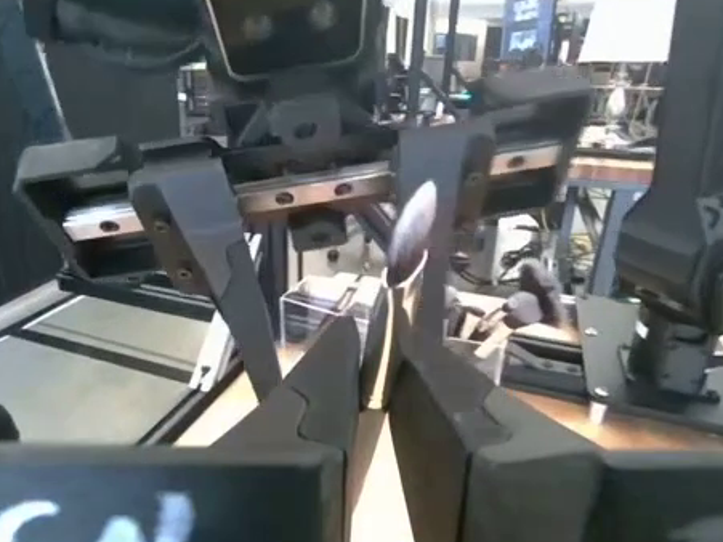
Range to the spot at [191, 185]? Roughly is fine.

6 in.

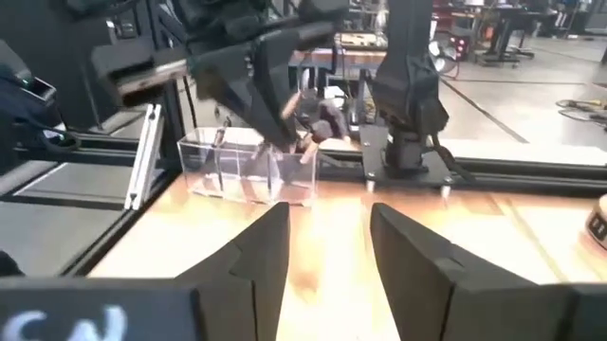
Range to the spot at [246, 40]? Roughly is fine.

9 in.

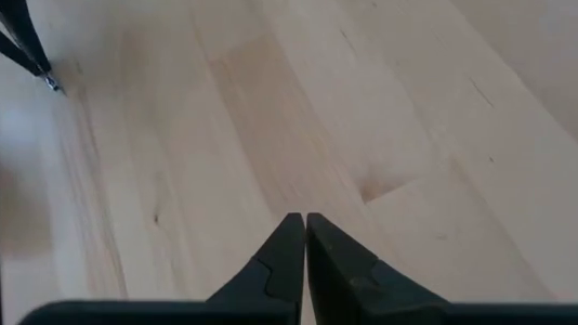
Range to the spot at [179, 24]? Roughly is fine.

10 in.

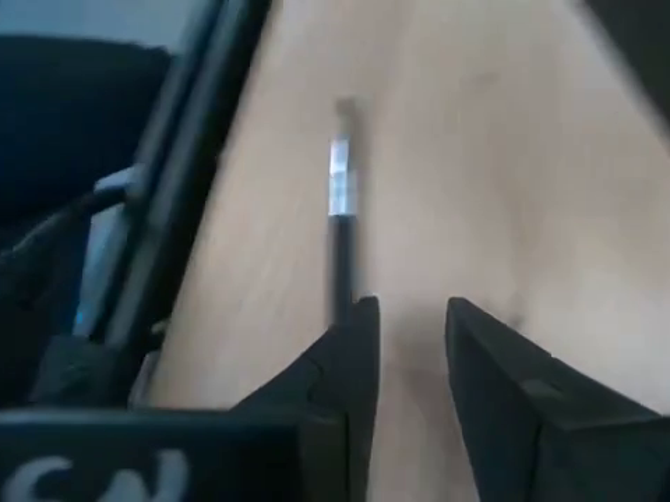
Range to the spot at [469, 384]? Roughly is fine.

3 in.

